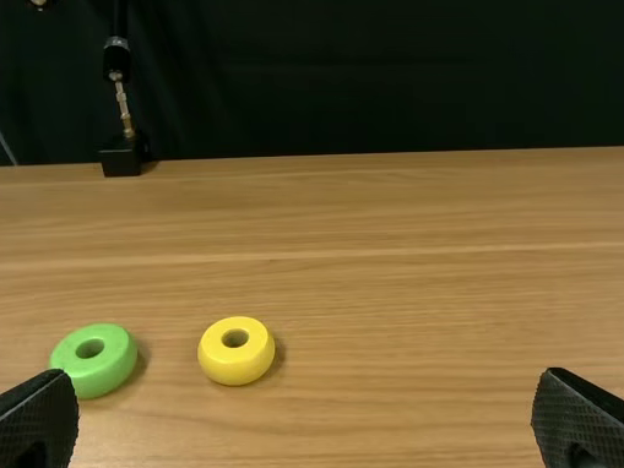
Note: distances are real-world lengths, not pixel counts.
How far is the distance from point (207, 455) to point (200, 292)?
0.147 m

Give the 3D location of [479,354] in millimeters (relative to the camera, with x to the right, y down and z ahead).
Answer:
(111, 80, 320)

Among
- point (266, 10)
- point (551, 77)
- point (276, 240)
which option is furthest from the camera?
point (551, 77)

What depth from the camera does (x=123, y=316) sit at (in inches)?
14.15

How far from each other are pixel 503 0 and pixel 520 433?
573 mm

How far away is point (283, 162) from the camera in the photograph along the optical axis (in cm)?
60.3

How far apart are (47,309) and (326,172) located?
1.102ft

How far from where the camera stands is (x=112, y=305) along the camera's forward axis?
0.371 meters

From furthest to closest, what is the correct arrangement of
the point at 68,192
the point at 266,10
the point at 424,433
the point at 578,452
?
the point at 266,10 > the point at 68,192 > the point at 424,433 > the point at 578,452

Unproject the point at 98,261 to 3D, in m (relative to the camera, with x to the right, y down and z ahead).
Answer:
(-0.193, 0.025, 0.425)

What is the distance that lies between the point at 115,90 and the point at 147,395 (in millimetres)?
424

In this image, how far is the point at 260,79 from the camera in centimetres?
68.5

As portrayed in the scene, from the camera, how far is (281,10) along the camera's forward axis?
637 millimetres

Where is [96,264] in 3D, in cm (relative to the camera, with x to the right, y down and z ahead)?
(-19.3, 2.7, 42.1)

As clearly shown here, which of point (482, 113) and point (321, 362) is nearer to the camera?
point (321, 362)

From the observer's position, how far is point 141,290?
38.6 centimetres

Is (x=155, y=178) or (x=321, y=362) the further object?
(x=155, y=178)

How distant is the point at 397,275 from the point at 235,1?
0.455 m

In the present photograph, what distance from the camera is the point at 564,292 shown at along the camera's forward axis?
372 mm

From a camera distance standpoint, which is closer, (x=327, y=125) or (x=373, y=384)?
(x=373, y=384)

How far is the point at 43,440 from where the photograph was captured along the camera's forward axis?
3.31 inches

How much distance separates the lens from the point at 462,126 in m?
0.721

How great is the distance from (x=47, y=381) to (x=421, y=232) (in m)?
0.398
